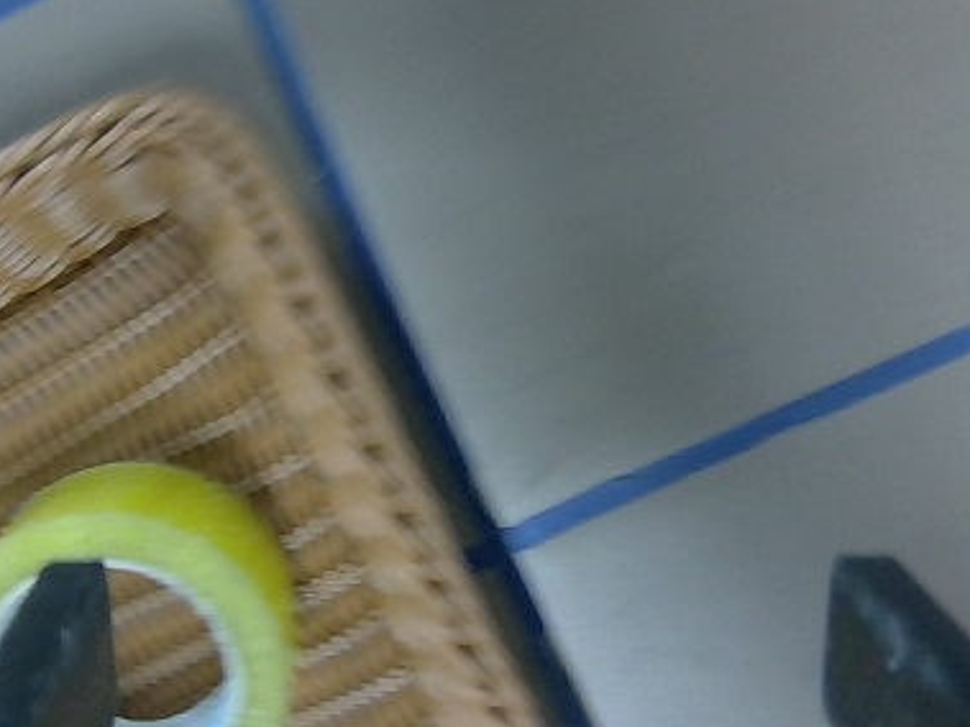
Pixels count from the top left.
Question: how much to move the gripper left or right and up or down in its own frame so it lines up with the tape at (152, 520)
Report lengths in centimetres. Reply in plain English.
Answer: Move 8 cm left and 7 cm down.

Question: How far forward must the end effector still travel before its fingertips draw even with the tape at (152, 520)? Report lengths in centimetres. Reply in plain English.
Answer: 18 cm.

